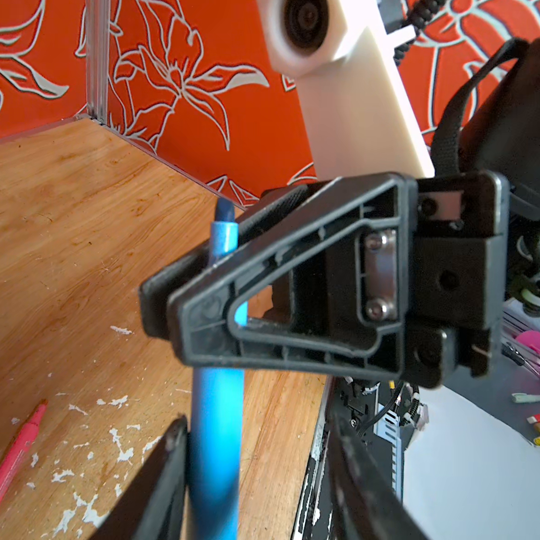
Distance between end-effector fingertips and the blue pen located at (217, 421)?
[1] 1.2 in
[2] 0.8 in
[2] 0.8 in

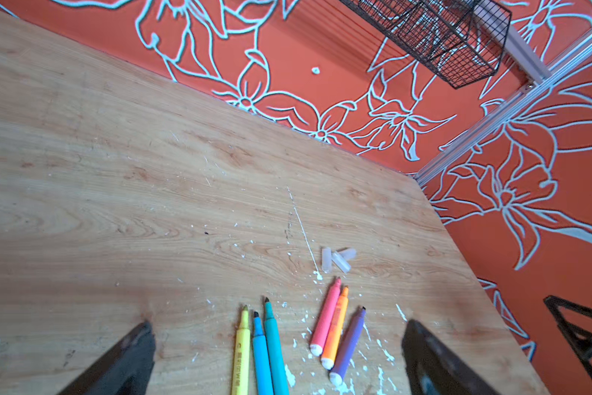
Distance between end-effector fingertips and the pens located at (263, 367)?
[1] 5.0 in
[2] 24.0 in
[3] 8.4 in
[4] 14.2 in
[3] 8.4 in

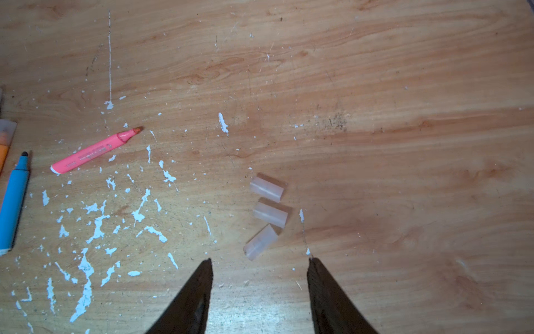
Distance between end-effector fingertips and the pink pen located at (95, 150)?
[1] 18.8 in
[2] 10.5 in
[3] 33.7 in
[2] 10.5 in

